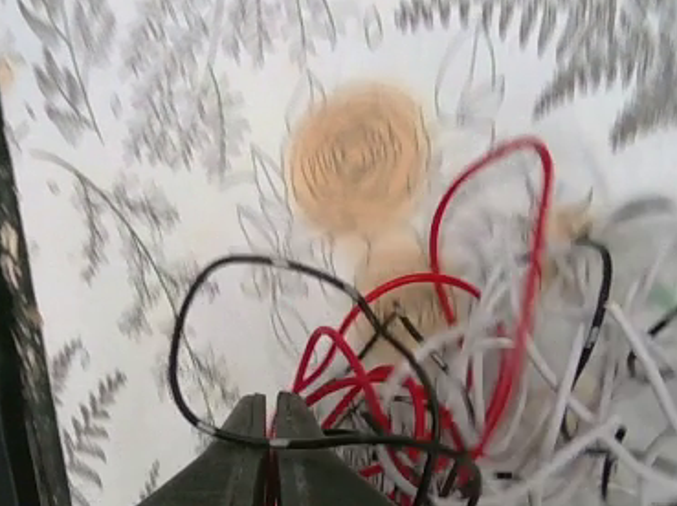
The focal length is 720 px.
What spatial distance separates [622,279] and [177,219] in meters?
0.120

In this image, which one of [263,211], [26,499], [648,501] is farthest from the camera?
[26,499]

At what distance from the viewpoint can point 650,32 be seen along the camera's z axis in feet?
0.564

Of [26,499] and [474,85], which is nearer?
[474,85]

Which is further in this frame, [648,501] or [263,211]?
[263,211]

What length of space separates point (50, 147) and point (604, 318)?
0.574ft

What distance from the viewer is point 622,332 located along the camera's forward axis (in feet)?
0.531

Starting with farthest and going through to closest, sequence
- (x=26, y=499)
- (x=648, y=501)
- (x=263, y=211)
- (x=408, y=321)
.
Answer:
(x=26, y=499)
(x=263, y=211)
(x=408, y=321)
(x=648, y=501)

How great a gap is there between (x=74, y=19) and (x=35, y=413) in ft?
0.431

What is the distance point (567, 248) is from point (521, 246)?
0.010m

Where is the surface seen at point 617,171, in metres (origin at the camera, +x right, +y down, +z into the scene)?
(0.062, -0.018, 0.168)

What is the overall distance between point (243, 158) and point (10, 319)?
10.4 cm

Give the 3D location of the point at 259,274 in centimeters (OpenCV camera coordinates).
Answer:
(-2.2, 0.6, 19.7)

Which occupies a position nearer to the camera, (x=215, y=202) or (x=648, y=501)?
(x=648, y=501)

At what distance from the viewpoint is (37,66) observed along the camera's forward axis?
24.1 cm

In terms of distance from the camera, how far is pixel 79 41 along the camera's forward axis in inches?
9.29

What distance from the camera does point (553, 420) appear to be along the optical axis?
0.162m

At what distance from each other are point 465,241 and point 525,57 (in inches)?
1.81

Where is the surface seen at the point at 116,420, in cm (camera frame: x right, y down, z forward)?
(-6.6, 4.9, 20.5)

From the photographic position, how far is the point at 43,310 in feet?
0.729

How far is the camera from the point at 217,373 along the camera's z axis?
0.196 metres

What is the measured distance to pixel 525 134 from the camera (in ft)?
0.582

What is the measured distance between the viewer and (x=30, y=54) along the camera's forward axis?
0.244m
